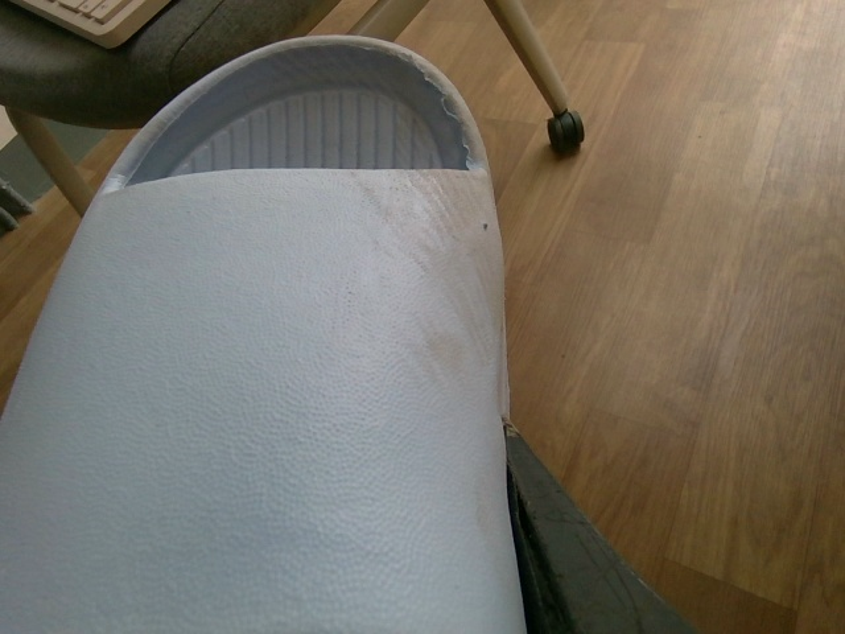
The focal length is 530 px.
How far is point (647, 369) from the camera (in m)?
0.571
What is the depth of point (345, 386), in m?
0.062
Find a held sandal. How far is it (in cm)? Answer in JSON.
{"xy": [277, 357], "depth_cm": 6.3}
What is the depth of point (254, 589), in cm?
5.6
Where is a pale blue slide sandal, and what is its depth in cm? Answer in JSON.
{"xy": [264, 395], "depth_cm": 6.2}
